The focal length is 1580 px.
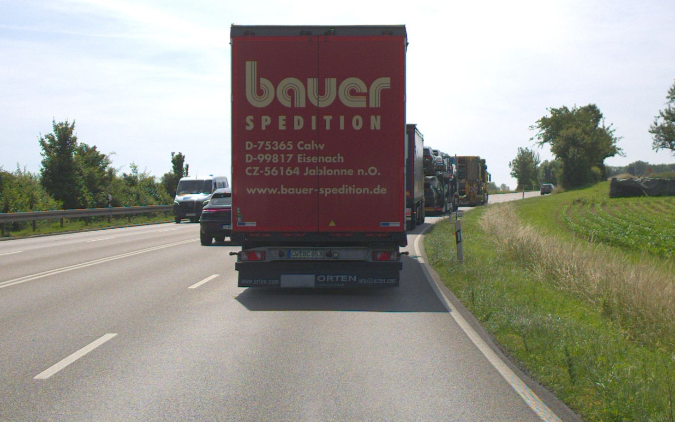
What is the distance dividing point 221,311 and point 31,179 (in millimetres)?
47483

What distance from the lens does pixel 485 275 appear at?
87.7 feet

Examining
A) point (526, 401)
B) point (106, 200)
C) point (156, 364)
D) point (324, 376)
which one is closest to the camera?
point (526, 401)

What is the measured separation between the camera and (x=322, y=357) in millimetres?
14466

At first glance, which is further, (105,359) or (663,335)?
(663,335)

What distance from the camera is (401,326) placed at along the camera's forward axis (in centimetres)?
1791

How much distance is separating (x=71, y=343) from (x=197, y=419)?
539 centimetres

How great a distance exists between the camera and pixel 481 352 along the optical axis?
49.3ft

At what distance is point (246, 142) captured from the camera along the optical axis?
2265 centimetres

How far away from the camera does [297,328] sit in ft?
57.6

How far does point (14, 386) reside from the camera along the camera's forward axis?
12234 millimetres

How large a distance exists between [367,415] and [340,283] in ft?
38.5

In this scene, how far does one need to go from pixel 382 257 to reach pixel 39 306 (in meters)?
5.06

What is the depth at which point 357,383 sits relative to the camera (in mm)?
12525

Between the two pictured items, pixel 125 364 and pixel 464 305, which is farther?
pixel 464 305

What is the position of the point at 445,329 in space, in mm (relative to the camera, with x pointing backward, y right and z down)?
(-17392, 1183, 1302)

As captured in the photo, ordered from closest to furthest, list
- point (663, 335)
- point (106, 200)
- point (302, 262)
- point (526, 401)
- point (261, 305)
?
point (526, 401), point (663, 335), point (261, 305), point (302, 262), point (106, 200)

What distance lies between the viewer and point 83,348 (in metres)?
15.1

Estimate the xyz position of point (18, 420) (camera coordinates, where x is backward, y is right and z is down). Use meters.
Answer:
(-10.43, -2.11, 1.38)

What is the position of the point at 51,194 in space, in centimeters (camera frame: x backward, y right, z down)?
(-6630, -1203, -69)

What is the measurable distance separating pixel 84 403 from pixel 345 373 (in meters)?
2.70

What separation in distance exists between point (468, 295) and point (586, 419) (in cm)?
1239

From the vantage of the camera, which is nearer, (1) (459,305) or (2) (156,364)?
(2) (156,364)
